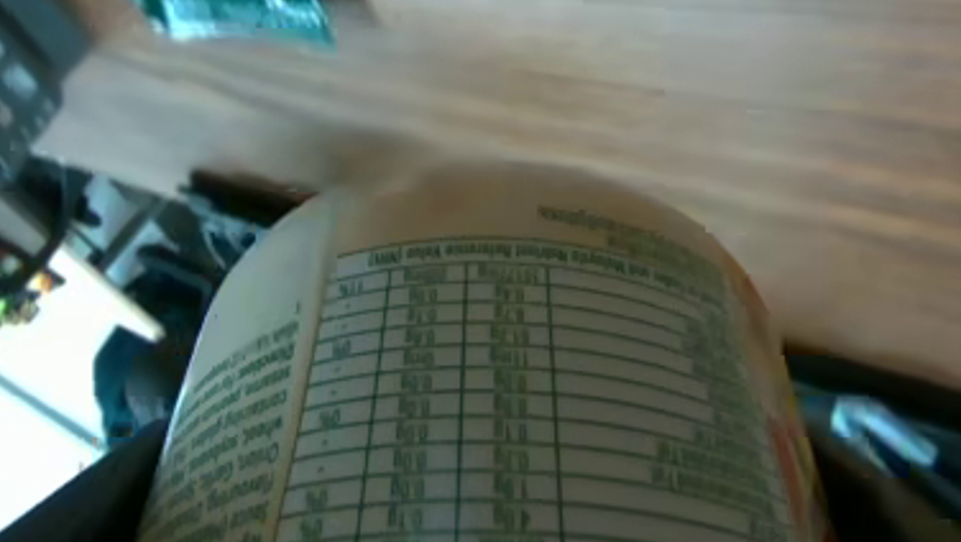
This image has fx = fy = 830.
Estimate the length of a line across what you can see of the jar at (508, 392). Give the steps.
Real span ≈ 6.0 cm
Edges: (182, 392), (791, 392)
Span in pixels = 791 − 182 = 609 px
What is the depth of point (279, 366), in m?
0.07
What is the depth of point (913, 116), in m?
0.23
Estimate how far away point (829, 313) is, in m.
0.33
